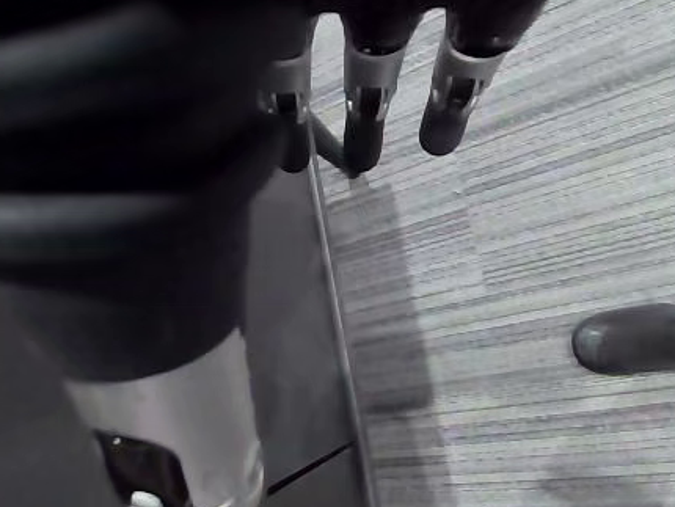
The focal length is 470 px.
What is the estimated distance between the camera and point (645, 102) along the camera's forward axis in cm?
57.5

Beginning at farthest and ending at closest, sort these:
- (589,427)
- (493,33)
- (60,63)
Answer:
(589,427) > (493,33) > (60,63)

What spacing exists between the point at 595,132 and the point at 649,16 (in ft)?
0.469

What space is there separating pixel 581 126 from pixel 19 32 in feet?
2.140

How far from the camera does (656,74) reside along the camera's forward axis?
575 mm

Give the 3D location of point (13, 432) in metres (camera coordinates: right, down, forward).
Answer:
(-0.115, 0.064, 0.155)

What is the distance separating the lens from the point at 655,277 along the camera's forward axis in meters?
0.540

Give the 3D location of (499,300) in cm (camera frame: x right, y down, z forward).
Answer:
(19.6, 5.8, 59.7)

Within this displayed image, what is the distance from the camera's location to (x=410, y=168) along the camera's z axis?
2.204ft

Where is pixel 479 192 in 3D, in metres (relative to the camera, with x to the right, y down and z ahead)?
(0.179, -0.077, 0.630)

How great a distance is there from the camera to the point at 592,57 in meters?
0.607

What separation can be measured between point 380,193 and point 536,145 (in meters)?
0.200

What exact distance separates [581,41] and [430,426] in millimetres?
504

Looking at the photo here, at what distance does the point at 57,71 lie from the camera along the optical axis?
0.124 feet

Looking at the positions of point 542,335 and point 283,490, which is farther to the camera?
point 542,335

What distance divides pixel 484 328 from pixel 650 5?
416 mm

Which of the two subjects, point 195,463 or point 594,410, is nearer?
point 195,463

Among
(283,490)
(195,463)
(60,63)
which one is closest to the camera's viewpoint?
(60,63)

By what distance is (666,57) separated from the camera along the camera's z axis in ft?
1.885

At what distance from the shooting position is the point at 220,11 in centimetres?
4.4

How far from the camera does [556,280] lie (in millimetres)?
576

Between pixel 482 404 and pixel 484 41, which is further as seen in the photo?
pixel 482 404
